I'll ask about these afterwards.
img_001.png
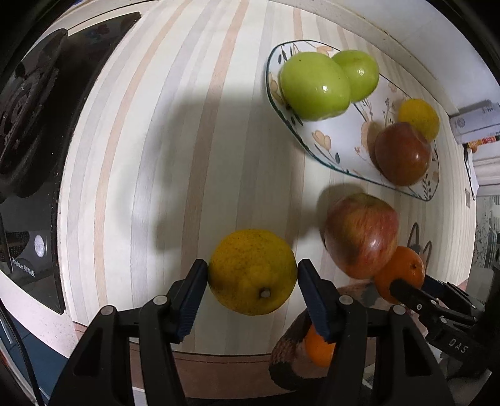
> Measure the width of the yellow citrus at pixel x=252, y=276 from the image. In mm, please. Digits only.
52
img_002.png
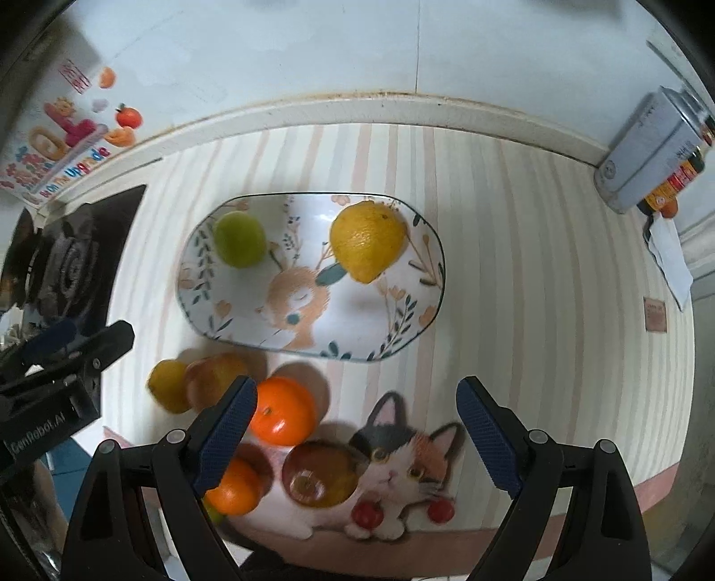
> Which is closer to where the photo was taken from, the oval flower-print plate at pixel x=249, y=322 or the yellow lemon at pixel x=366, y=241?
yellow lemon
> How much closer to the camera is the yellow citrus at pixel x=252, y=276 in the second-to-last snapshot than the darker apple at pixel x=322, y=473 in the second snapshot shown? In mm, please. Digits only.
89
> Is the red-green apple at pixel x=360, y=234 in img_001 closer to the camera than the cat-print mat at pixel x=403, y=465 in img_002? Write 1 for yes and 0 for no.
1
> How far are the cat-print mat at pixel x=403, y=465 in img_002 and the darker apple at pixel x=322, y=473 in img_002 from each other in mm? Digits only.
85
